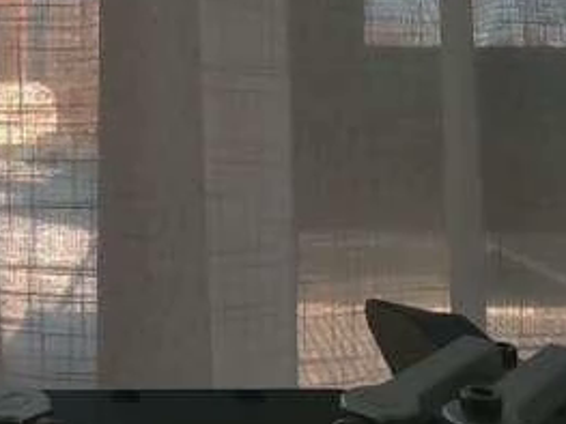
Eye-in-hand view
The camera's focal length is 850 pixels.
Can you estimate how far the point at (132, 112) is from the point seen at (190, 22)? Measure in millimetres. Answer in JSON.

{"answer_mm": 64}

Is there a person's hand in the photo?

No

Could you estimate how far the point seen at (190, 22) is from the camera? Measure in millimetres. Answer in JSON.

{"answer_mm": 488}

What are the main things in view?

Sheer fabric and dark gripper parts

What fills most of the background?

Thin, see-through woven fabric with light coming through it fills most of the background.

